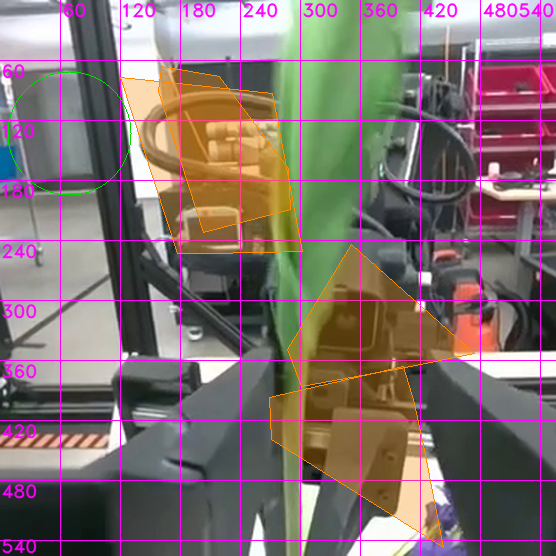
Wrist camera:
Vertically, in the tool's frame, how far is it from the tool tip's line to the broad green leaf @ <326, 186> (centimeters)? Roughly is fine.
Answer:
4 cm up
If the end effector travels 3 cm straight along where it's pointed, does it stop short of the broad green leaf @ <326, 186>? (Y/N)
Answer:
N
